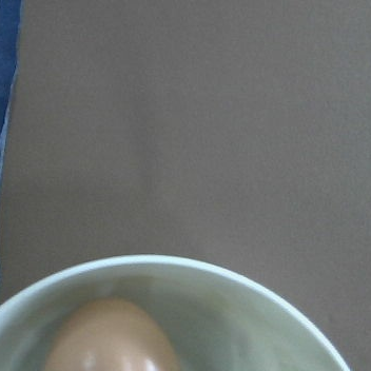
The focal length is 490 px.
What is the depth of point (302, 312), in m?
0.173
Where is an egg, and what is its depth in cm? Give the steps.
Pixel: (110, 351)
Opposite edges: (51, 351), (174, 351)
Apparent size = 174 - 51 = 123 px
Actual size ≈ 3.7 cm
Distance from the camera = focal length * actual size / apparent size = 490 * 3.7 / 123 = 14.7 cm
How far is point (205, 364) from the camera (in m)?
0.166
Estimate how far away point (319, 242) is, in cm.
17.5
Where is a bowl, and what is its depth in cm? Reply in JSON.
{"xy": [249, 320], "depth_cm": 15.3}
